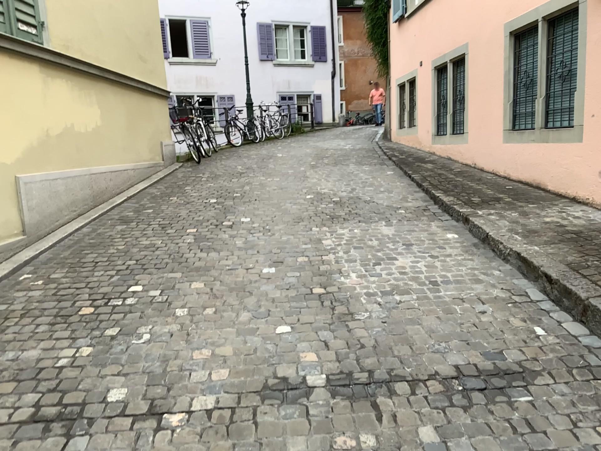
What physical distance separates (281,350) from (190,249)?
187 cm

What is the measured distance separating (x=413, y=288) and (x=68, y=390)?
6.90ft

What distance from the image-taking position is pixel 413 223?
482 centimetres

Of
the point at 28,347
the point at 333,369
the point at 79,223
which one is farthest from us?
the point at 79,223

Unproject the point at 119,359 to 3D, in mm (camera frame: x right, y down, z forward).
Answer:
(-904, 688, 2572)

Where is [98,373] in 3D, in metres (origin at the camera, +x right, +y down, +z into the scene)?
(-0.96, 0.72, 2.45)

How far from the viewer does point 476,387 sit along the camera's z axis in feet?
7.35

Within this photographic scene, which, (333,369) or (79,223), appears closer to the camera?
(333,369)

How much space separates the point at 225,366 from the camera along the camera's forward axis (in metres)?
2.48

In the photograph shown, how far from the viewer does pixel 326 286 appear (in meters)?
3.39

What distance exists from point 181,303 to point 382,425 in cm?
165

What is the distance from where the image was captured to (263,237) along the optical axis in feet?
14.7

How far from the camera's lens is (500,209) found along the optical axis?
4816 millimetres

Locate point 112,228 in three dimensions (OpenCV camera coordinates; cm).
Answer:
(-178, 2, 488)

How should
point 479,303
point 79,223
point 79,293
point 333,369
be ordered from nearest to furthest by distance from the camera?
point 333,369 < point 479,303 < point 79,293 < point 79,223

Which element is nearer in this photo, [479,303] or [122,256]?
[479,303]

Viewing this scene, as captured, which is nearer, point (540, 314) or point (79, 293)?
point (540, 314)

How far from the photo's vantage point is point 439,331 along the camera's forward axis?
2.74 m

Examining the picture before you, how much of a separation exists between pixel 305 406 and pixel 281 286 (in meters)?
1.32

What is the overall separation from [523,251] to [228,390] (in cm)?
232

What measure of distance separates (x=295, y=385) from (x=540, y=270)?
74.7 inches

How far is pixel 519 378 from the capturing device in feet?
7.54

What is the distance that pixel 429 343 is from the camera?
2.62 m
